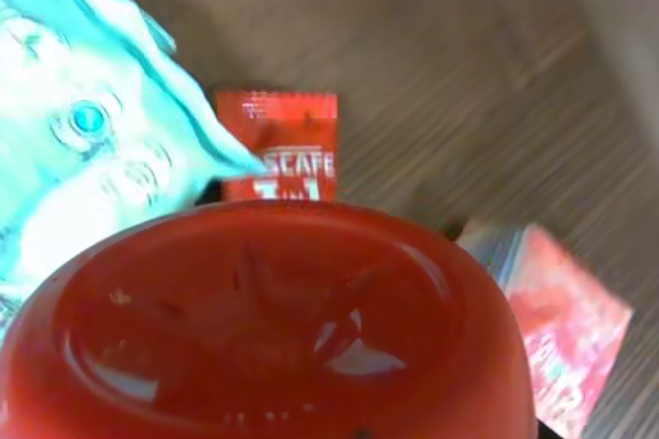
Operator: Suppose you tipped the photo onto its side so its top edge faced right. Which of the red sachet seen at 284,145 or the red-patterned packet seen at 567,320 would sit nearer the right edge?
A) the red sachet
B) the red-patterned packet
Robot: A
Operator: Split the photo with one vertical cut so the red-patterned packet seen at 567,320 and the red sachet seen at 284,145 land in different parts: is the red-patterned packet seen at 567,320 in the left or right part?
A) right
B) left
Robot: A
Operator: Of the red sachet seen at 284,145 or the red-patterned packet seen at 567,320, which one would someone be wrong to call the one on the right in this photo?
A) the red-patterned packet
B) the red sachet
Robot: B
